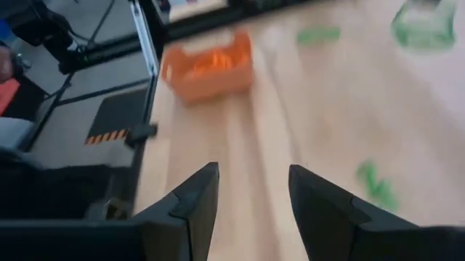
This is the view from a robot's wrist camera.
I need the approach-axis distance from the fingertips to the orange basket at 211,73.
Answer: 10.6 in in the pointing direction.
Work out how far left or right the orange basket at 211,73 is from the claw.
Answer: Roughly 1.7 in left.
